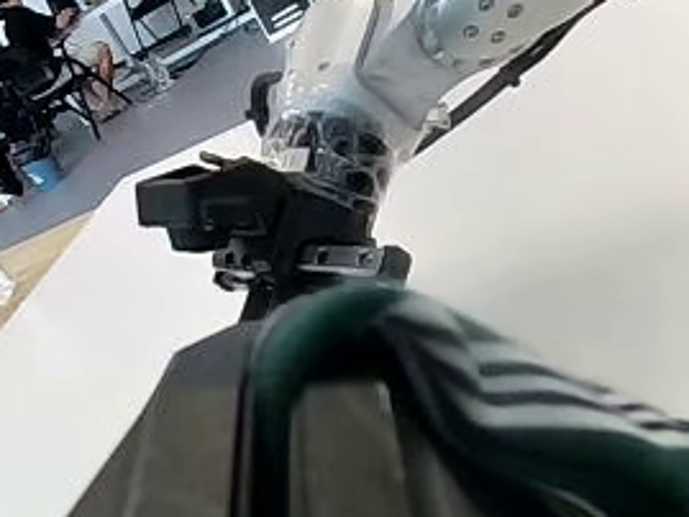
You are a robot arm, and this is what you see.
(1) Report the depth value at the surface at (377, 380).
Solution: Depth: 8.0 centimetres.
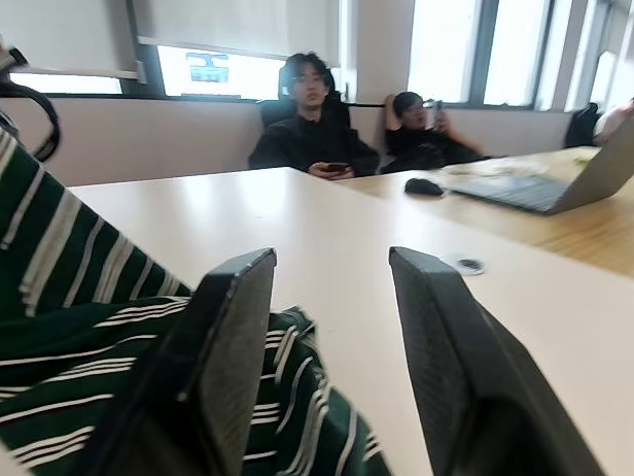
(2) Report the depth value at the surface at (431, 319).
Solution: Depth: 6.4 centimetres.
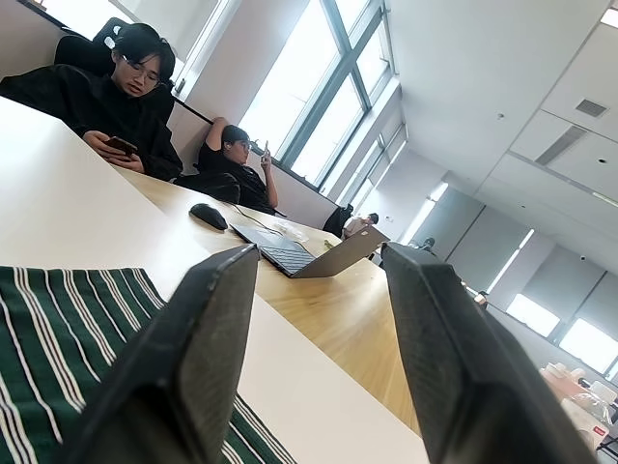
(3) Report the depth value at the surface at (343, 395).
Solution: Depth: 38.9 centimetres.
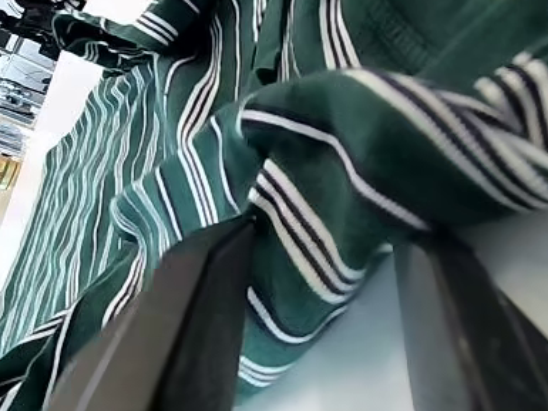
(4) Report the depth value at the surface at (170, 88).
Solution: Depth: 24.8 centimetres.
